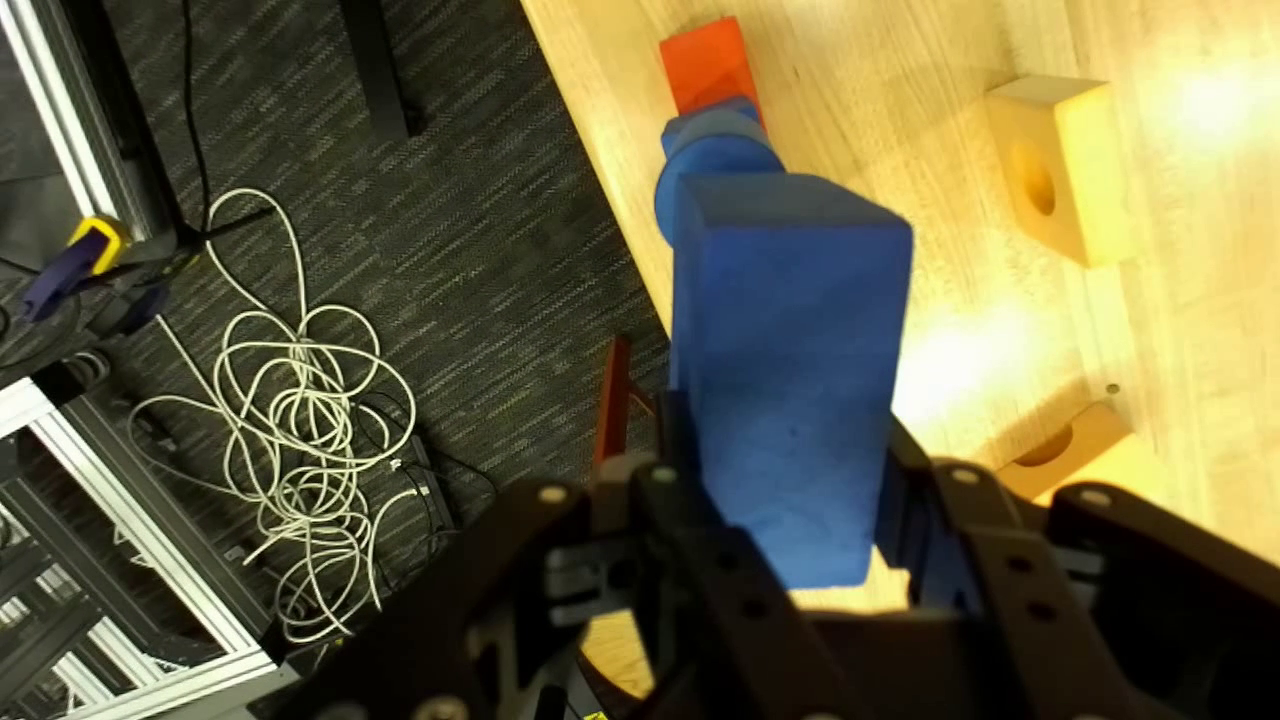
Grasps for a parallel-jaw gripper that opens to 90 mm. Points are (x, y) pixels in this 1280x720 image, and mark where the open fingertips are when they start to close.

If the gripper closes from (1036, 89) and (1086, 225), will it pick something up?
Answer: No

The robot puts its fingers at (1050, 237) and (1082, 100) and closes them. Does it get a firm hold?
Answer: No

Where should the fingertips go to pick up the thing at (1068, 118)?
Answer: [[1004, 195], [1129, 141]]

